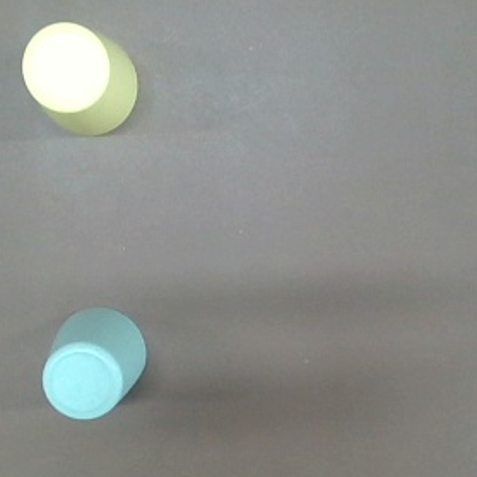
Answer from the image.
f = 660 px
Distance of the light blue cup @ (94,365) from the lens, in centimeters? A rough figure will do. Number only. 46
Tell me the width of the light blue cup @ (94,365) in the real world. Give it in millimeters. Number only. 65
